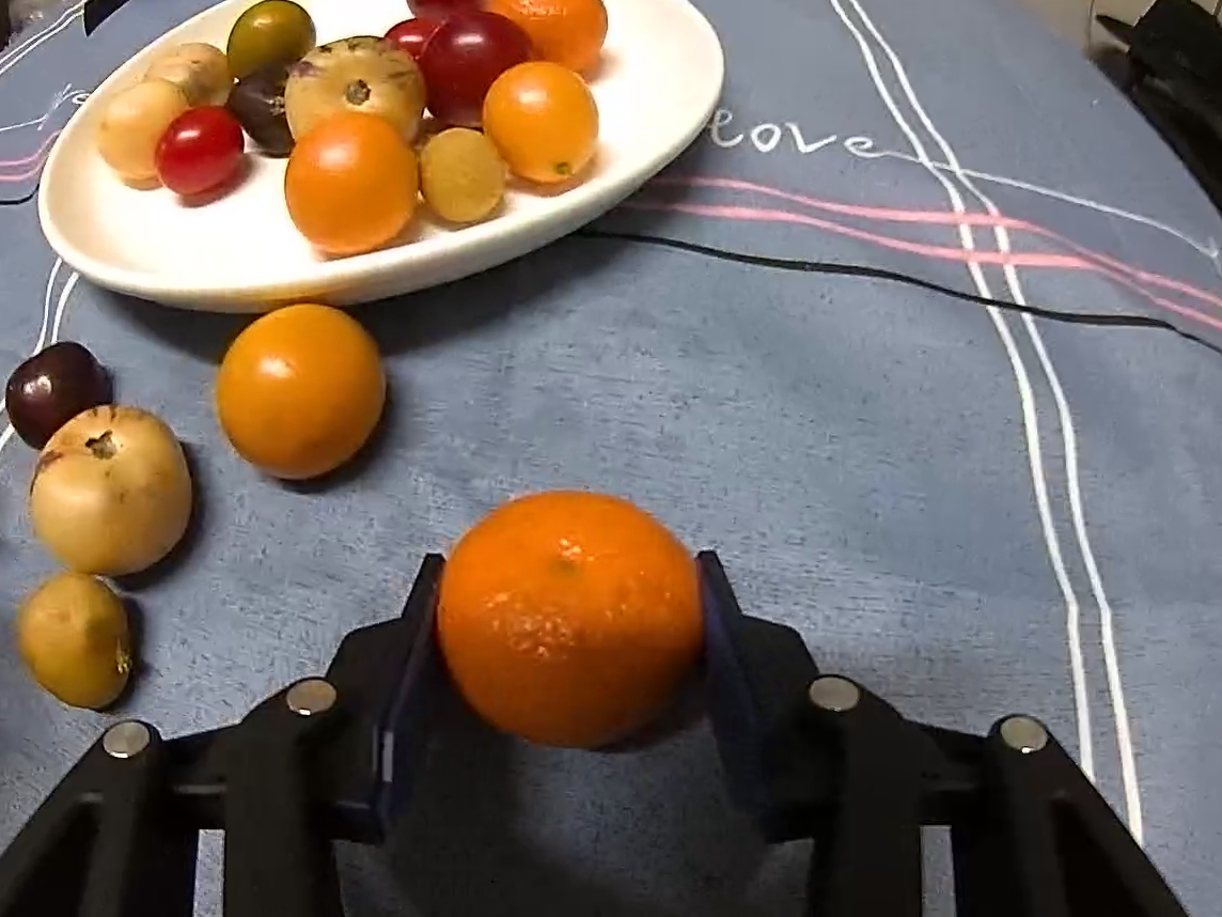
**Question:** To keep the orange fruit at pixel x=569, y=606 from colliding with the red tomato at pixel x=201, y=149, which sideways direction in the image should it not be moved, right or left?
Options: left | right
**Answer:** left

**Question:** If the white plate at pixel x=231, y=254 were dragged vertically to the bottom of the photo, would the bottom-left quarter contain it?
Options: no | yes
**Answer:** yes

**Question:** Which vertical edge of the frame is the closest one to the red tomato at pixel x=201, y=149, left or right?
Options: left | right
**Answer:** left

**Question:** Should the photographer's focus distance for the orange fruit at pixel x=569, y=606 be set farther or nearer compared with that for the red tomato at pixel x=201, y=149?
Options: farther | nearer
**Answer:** nearer

